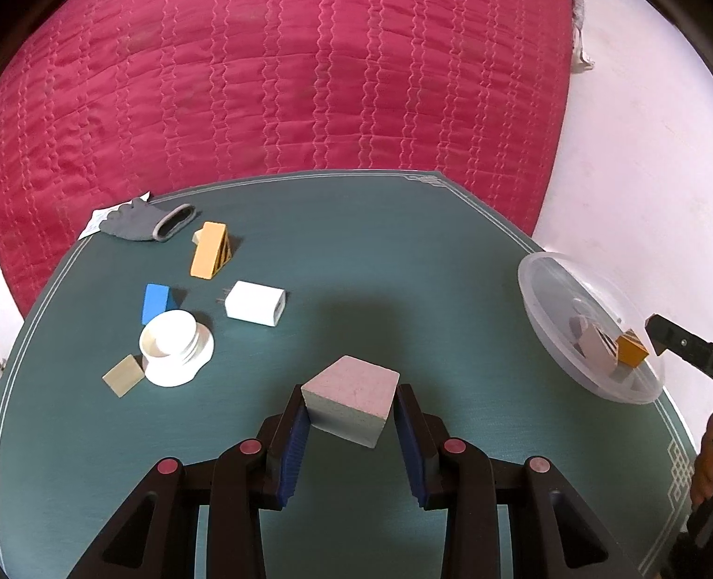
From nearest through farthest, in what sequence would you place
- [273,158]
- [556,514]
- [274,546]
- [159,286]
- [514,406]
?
1. [556,514]
2. [274,546]
3. [514,406]
4. [159,286]
5. [273,158]

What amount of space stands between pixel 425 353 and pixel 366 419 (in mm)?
134

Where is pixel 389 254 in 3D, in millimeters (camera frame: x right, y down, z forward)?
(38, -40, 325)

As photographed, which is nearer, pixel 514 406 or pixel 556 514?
pixel 556 514

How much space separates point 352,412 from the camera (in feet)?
0.308

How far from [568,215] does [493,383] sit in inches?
35.47

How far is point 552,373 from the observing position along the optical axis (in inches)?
8.13

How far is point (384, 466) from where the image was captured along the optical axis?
14.6 cm

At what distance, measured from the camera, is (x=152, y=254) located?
0.298 meters

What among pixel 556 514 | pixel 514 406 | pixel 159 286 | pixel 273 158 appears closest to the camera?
pixel 556 514

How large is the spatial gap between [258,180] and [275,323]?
383 millimetres

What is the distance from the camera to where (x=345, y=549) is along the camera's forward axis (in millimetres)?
105

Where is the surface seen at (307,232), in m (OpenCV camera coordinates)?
(-0.061, -0.072, 0.351)

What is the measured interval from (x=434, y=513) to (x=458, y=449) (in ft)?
0.311

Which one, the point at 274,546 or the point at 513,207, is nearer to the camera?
the point at 274,546

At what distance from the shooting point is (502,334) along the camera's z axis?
0.241 m

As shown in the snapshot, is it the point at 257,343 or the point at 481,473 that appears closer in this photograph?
the point at 481,473

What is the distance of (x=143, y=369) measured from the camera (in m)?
0.175

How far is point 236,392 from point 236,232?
0.764 ft

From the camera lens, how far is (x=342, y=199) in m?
0.442

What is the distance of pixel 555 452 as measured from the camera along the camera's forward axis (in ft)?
0.487

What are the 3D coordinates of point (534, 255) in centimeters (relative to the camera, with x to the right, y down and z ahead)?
(21.2, -4.5, 29.6)

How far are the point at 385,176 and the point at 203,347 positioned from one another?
48.7 centimetres
